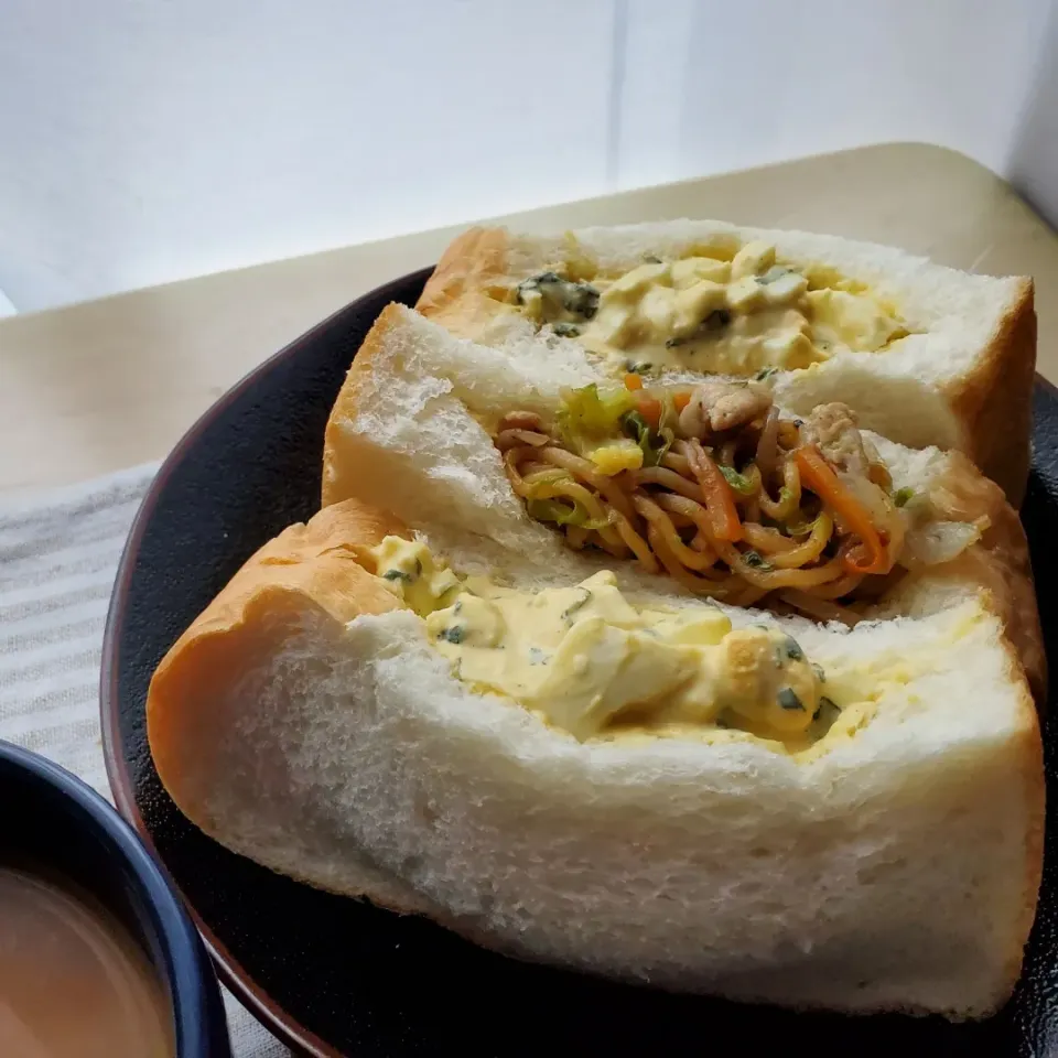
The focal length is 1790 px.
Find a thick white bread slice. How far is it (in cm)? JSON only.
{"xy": [617, 818], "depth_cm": 23.6}
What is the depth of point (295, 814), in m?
0.260
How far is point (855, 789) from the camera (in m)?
0.233
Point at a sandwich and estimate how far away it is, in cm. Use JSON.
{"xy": [630, 682], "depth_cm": 23.6}
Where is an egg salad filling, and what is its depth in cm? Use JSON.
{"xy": [611, 655], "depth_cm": 23.4}
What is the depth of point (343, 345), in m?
0.319
